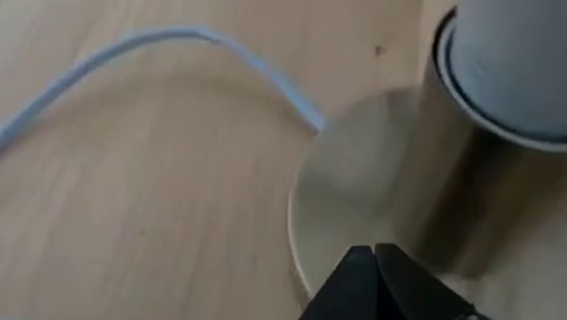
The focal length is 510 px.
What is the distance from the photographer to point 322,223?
14.8 centimetres

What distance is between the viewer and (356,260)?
0.310 feet

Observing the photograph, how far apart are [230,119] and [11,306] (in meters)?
0.088

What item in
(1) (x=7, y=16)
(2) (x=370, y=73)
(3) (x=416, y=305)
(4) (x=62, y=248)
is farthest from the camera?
(1) (x=7, y=16)

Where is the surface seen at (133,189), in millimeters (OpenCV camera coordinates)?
(-48, 10, 169)

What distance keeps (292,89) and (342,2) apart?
0.053m

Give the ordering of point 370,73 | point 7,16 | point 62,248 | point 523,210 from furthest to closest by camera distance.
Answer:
point 7,16
point 370,73
point 62,248
point 523,210

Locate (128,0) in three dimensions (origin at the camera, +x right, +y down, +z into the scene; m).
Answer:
(-0.063, -0.065, 0.218)

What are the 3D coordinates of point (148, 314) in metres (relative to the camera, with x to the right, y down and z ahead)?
(-0.038, 0.044, 0.147)

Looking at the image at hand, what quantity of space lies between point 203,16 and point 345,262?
0.147m

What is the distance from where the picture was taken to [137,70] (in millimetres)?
197

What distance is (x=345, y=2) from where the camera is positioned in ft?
0.702

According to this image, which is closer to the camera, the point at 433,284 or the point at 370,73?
the point at 433,284

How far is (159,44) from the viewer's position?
20.4cm

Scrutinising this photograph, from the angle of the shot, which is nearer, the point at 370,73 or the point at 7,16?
the point at 370,73

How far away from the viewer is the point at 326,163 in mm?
158

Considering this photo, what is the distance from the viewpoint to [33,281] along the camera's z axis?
154mm

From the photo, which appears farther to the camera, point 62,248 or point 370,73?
point 370,73

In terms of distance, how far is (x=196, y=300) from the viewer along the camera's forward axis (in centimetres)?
14.9

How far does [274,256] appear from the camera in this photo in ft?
0.507

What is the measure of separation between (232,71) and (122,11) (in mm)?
57

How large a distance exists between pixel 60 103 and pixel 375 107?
112 mm

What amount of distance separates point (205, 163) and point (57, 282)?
2.24 inches
